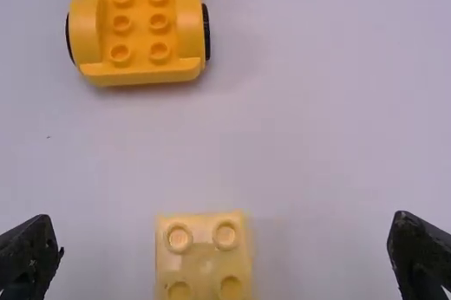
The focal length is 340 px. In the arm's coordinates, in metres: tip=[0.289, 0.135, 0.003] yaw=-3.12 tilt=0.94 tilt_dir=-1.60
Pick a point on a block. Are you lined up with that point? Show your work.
Block: pixel (203, 249)
Spot straight below the gripper: (218, 241)
Offset right in the picture: about -0.005 m
Offset up in the picture: about -0.003 m
Picture right, in the arm's axes = (cos(yaw), sin(yaw)) = (cos(-3.12), sin(-3.12)) = (-1.000, -0.022)
Picture up, in the arm's axes = (-sin(yaw), cos(yaw)) = (0.022, -1.000)
Move = offset right * picture right + offset up * picture up = -0.005 * (-1.000, -0.022) + (-0.003) * (0.022, -1.000) = (0.005, 0.003) m
Goal = tip + move = (0.289, 0.135) + (0.005, 0.003) = (0.294, 0.138) m
Length of the move = sqrt(0.005^2 + 0.003^2) = 0.006 m
Lined up (within 0.02 m)? 0.006 < 0.02, so yes
